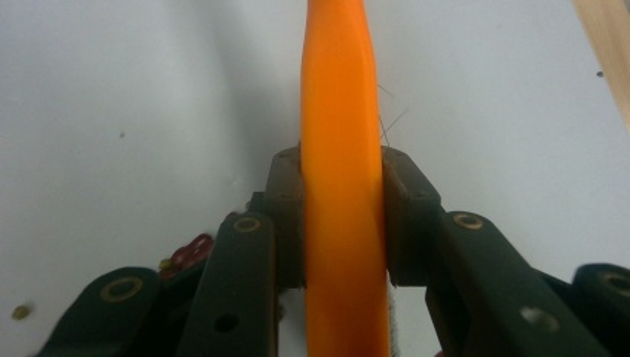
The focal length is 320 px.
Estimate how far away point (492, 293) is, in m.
0.053
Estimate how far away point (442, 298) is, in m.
0.071
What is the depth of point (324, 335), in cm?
8.1
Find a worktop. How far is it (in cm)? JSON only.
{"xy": [112, 112], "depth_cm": 12.8}
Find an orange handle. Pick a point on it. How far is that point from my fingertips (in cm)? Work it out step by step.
Where the fingertips would meet: at (340, 197), depth: about 11.2 cm
Orange handle: at (338, 149), depth: about 8.1 cm
Forward = object depth - fingertip depth = 8.1 - 11.2 = -3.1 cm
Right of the fingertips: about -0.3 cm
Down from the fingertips: about -1.4 cm
Total distance = sqrt(forward^2 + right^2 + down^2) = sqrt((-3.1)^2 + (-0.3)^2 + (-1.4)^2) = 3.4 cm
